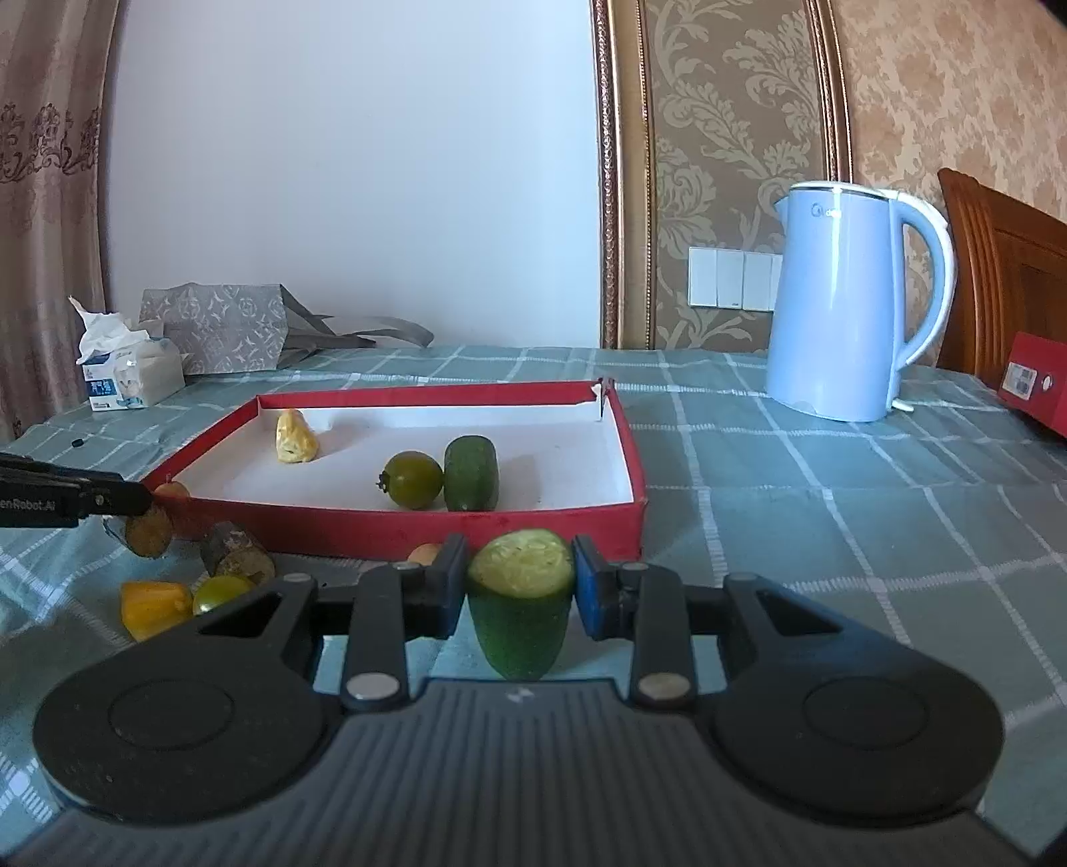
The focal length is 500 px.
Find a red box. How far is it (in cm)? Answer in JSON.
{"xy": [561, 437], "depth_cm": 38.1}
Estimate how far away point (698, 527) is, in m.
0.27
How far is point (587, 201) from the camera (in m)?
0.77
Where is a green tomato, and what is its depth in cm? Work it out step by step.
Pixel: (413, 479)
Opposite edges: (387, 464), (437, 494)
Size in the image = sqrt((437 - 387)**2 + (494 - 464)**2) = 58 px
Actual size ~ 3.5 cm
Depth = focal length * actual size / size in the image = 500 * 3.5 / 58 = 30.2 cm
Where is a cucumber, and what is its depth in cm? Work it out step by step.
Pixel: (472, 477)
Opposite edges: (444, 473), (498, 473)
Size in the image = 498 - 444 = 54 px
Actual size ~ 3.2 cm
Depth = focal length * actual size / size in the image = 500 * 3.2 / 54 = 29.6 cm
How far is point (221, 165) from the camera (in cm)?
82.8
